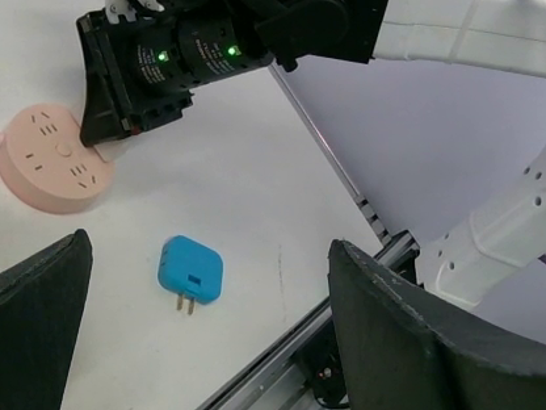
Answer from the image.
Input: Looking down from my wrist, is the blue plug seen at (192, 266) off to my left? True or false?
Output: True.
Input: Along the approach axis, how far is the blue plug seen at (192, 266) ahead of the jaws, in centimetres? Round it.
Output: 18
